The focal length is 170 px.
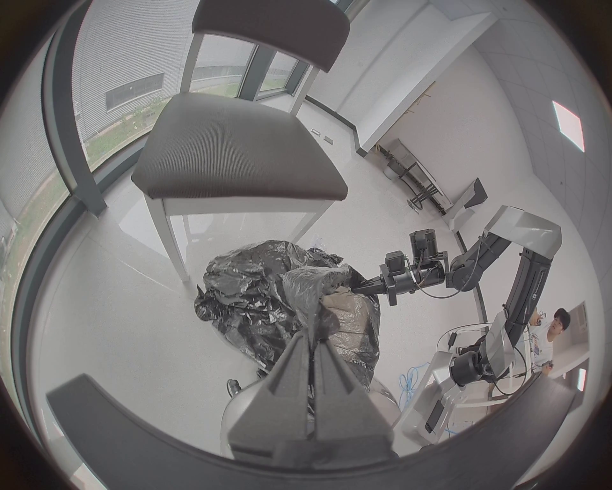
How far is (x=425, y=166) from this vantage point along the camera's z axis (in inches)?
100.14

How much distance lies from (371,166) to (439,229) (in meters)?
1.82

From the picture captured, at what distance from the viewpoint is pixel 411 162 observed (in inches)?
99.95

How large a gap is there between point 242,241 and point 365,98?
10.286 ft

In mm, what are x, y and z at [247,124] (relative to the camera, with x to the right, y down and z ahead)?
(-119, -252, 282)

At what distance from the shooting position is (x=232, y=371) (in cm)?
41.1

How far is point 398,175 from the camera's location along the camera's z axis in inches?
81.02

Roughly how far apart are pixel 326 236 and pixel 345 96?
2869 mm

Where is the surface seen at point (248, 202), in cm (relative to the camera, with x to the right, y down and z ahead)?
(-9.3, -7.2, 25.7)

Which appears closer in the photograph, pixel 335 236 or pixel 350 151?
pixel 335 236

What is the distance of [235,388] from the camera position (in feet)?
1.08

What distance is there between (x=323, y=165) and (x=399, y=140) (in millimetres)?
3142

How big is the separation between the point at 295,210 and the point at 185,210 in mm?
210

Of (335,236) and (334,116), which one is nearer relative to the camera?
(335,236)

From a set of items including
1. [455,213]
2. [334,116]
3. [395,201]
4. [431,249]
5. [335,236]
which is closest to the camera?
[431,249]

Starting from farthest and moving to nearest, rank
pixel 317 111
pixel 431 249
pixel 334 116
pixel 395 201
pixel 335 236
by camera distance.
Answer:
pixel 334 116
pixel 317 111
pixel 395 201
pixel 335 236
pixel 431 249

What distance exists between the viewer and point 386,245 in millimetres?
1182

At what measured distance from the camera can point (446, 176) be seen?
252.5 cm

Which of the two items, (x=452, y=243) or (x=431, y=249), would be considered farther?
(x=452, y=243)

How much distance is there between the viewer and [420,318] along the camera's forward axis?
99.8 cm

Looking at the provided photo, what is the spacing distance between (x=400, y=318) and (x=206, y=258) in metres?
1.09

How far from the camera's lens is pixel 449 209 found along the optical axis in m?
3.03

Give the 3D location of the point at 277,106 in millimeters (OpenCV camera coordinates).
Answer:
(-332, -1630, 1544)
